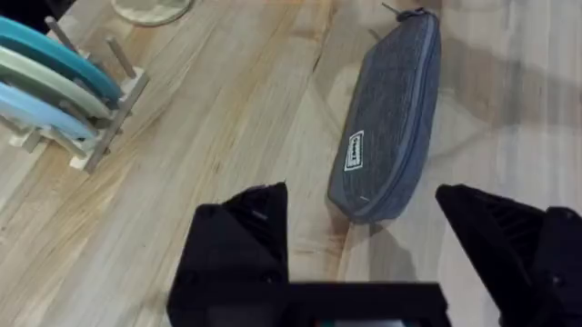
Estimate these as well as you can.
From the viewpoint of this photo, the rack at (131, 88) is 36 centimetres away.
Of the point at (291, 78) and the point at (382, 87), the one sitting further away is the point at (291, 78).
The distance from the camera to the point at (165, 20) comes out to 41 centimetres.
The depth of the bag at (386, 118) is 29 centimetres.
The photo places the point at (336, 123) at a depth of 37 centimetres.
Relative to the camera, the point at (176, 206) sits at a depth of 32 centimetres.
